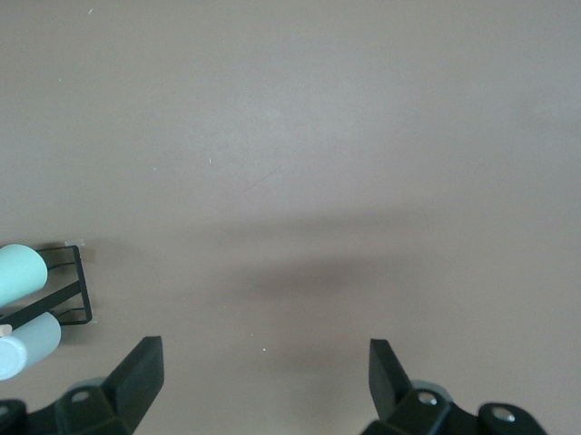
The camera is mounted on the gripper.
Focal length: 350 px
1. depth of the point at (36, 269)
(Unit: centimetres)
Approx. 48.1cm
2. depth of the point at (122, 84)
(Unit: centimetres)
Approx. 52.9cm
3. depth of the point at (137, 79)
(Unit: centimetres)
Approx. 52.8cm
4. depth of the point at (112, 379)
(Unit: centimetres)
Approx. 11.6cm
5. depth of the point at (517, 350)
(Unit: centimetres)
Approx. 59.9cm
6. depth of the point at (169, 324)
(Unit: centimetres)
Approx. 58.8cm
